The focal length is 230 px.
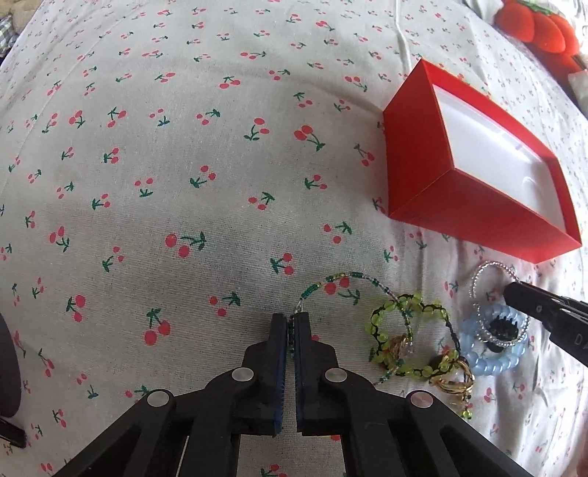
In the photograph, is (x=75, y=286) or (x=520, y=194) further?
(x=520, y=194)

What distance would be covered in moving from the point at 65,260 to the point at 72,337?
4.1 cm

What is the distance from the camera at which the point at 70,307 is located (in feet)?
0.331

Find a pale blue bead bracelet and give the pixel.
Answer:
[488, 361]

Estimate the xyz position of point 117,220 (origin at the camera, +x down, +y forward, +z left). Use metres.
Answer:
(-0.013, 0.116, 0.090)

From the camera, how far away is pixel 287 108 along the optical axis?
150 millimetres

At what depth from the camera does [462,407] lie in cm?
12.5

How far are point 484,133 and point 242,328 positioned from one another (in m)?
0.206

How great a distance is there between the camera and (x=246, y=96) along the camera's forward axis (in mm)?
147

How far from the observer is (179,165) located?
129 millimetres

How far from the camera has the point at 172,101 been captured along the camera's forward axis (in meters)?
0.138

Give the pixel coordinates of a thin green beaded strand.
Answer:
(332, 280)

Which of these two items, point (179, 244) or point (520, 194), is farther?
point (520, 194)

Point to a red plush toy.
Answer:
(536, 26)

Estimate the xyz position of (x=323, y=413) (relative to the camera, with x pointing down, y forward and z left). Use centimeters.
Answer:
(4.7, 6.6, -0.8)

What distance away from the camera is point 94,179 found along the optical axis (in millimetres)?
119

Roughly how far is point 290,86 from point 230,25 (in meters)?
0.101

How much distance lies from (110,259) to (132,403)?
0.071 metres

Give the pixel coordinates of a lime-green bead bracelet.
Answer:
(408,332)

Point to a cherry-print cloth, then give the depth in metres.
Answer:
[183,165], 0.130 metres

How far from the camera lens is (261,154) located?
139 millimetres

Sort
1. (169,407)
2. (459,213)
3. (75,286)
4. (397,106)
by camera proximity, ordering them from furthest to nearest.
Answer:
(397,106) → (459,213) → (75,286) → (169,407)
